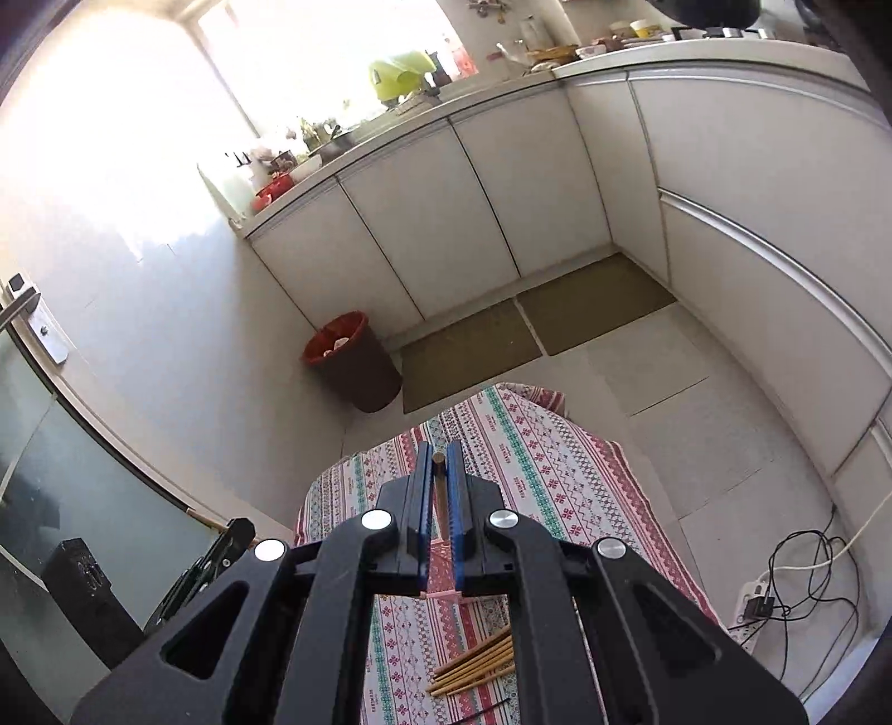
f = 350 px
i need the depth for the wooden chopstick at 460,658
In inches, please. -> 13.4 in
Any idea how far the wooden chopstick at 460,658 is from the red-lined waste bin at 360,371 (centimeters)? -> 91.6 cm
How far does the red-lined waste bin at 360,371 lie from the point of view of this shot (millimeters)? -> 1120 mm
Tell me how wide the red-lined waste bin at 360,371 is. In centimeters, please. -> 23.2 cm
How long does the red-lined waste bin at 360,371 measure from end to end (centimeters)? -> 37.4 cm
